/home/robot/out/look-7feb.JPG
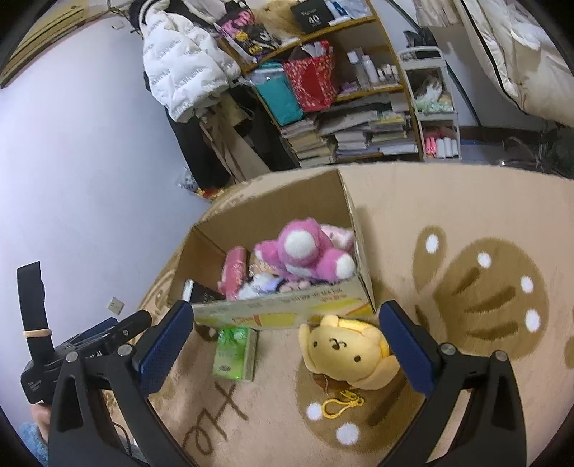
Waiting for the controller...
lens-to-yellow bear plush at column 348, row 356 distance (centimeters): 18.3
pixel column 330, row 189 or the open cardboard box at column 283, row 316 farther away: pixel column 330, row 189
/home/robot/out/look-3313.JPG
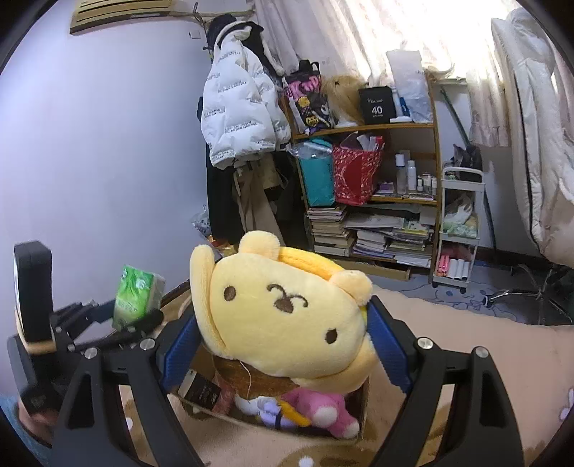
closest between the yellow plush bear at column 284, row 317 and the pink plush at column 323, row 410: yellow plush bear
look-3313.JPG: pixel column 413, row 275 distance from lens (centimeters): 102.3
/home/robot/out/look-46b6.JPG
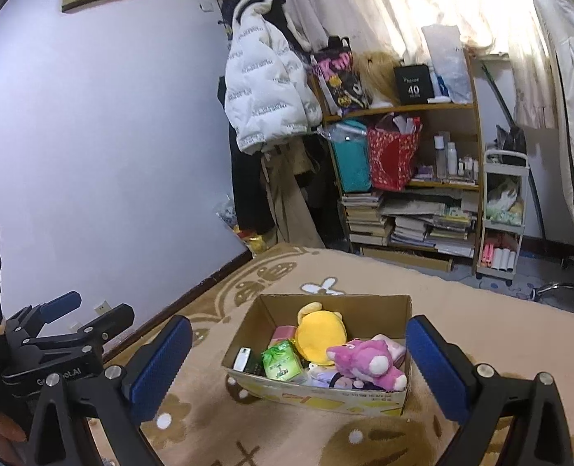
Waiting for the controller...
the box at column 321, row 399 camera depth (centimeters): 27.0
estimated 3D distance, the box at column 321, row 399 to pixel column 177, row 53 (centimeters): 167.1
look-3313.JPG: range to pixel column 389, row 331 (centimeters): 7.9
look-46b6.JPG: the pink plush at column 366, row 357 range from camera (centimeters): 22.7
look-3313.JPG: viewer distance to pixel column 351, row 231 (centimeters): 114.9
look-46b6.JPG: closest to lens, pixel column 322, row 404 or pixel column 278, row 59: pixel column 322, row 404
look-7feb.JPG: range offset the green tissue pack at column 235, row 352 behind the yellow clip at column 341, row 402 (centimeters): 7.2
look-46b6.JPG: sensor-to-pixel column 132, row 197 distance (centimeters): 113.1
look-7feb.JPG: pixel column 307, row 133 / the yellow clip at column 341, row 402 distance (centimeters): 110.8
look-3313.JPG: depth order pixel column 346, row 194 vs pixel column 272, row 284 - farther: pixel column 346, row 194
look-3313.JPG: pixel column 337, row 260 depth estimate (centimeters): 123.3
